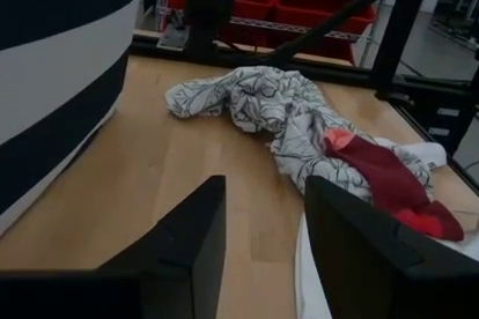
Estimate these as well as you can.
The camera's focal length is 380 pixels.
My fingers vs the dark red garment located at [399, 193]: how far apart, left to right?
Answer: 14.7 cm right
Tell me whether the jaws would still fall short of the dark red garment once pushed 10 cm along their axis. (Y/N)
Answer: Y
How far above or below the gripper's pointing line does the dark red garment sit in the in-hand camera?
Answer: 12.5 cm down
